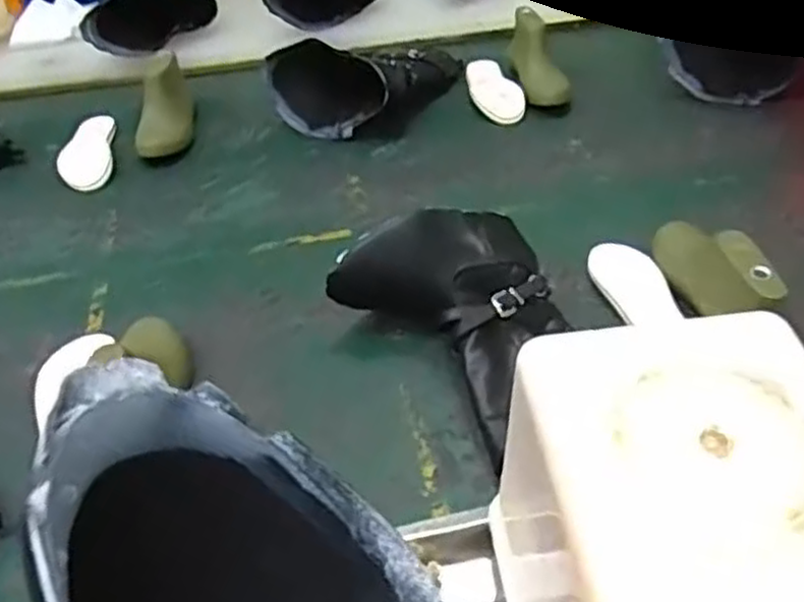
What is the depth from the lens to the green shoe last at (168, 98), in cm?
98.4
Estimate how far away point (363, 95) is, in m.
0.93
